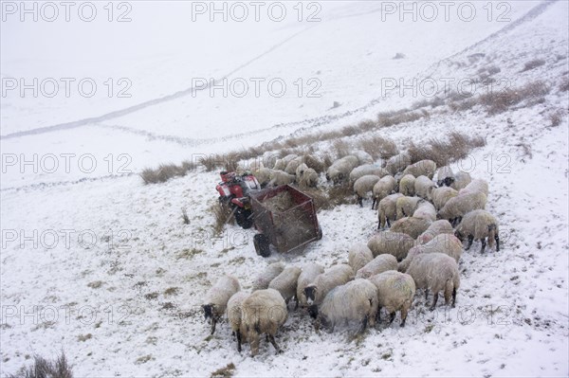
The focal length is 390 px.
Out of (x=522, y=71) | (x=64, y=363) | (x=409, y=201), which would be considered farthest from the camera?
(x=522, y=71)

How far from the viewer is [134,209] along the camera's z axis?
42.9ft

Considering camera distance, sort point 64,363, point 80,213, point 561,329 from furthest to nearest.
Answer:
point 80,213 → point 64,363 → point 561,329

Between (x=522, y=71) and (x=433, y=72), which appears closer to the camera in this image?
(x=522, y=71)

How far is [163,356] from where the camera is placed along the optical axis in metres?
6.41

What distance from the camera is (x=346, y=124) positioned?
66.6ft

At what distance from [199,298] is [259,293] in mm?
2190

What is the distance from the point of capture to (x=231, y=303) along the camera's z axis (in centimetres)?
643

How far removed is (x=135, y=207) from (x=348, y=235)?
25.6 ft

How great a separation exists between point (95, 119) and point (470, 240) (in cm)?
3918

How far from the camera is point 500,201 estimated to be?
27.9ft

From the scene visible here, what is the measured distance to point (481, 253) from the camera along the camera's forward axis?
7.05 meters

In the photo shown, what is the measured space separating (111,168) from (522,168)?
70.1ft

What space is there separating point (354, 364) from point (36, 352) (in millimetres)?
5885

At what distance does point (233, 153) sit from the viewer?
17.5 meters

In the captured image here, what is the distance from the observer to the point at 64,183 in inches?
733

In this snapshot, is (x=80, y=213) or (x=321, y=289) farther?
(x=80, y=213)

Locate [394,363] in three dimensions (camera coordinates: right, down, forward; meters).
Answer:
(1.46, 2.31, 5.12)

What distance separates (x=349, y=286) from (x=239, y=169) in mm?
9245

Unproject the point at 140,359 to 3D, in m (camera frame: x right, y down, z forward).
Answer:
(-2.40, 2.85, 6.45)

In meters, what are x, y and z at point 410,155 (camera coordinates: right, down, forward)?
(3.74, -0.99, 11.48)

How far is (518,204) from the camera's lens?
8.17 metres
